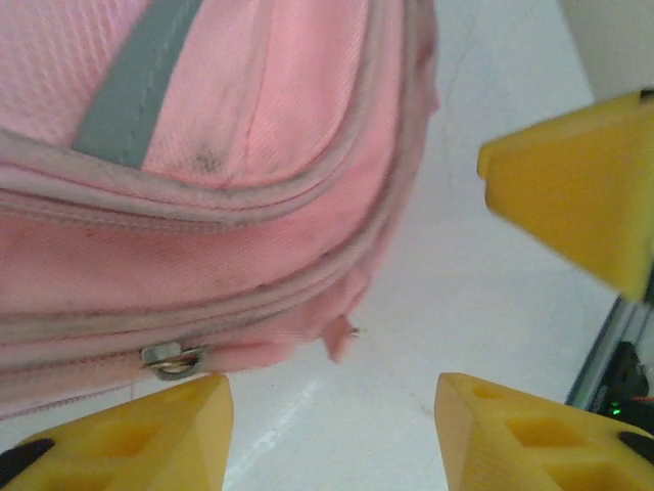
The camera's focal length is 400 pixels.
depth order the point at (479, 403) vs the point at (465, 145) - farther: point at (465, 145)
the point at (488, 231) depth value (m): 0.32
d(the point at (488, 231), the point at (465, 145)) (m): 0.07
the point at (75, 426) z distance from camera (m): 0.07
